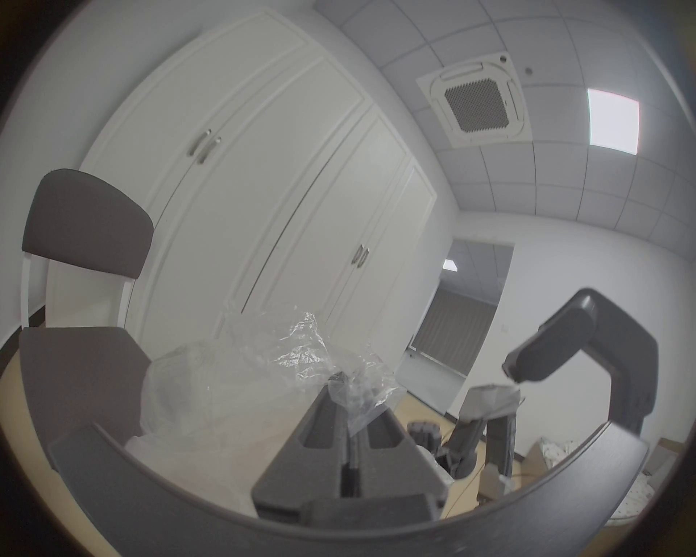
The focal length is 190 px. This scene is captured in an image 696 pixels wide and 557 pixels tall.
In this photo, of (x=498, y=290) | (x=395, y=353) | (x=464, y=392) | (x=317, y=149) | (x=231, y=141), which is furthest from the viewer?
(x=498, y=290)

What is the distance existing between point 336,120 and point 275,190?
434mm

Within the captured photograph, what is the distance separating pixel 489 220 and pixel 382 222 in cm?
246.8

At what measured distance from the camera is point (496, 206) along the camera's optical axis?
219.7 centimetres

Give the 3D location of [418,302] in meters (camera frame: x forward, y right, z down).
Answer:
(2.529, 0.986, 0.317)

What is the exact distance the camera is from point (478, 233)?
2.44 m

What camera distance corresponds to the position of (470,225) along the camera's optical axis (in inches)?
101.45

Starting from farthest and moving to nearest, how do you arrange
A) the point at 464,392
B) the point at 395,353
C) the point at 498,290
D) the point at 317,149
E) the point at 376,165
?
the point at 498,290 > the point at 395,353 > the point at 464,392 > the point at 376,165 > the point at 317,149

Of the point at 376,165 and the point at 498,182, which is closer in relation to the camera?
the point at 376,165

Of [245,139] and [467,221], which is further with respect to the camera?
[467,221]

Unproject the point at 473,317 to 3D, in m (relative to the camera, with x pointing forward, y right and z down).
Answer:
(5.890, 4.504, 1.342)

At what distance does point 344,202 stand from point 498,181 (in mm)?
2332

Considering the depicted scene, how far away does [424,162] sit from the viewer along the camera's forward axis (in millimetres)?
1947

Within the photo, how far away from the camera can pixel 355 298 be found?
3.283 feet

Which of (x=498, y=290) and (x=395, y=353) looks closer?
(x=395, y=353)

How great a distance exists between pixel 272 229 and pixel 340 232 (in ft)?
1.01

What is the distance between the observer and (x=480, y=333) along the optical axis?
5531 millimetres

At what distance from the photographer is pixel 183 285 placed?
1.671 feet

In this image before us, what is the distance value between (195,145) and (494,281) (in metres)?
5.90

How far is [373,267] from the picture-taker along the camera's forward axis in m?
1.02

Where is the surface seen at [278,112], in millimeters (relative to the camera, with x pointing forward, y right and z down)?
(533, -260, -626)

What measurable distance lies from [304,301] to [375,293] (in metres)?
0.44

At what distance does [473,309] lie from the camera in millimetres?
5983
